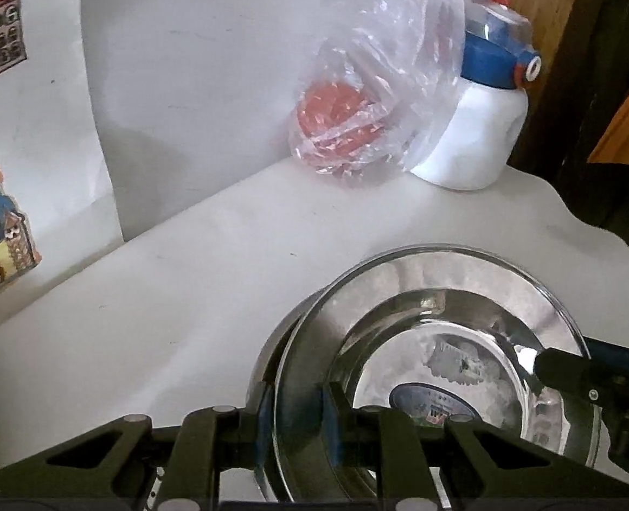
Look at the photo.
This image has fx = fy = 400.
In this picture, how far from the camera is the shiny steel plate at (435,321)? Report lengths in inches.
7.6 inches

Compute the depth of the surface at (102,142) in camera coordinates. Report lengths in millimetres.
212 millimetres

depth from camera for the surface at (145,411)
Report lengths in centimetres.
18.7 centimetres

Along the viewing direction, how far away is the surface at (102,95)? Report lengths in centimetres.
19.5 centimetres

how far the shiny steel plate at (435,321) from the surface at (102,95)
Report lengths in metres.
0.218 metres

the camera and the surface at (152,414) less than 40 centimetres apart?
Yes

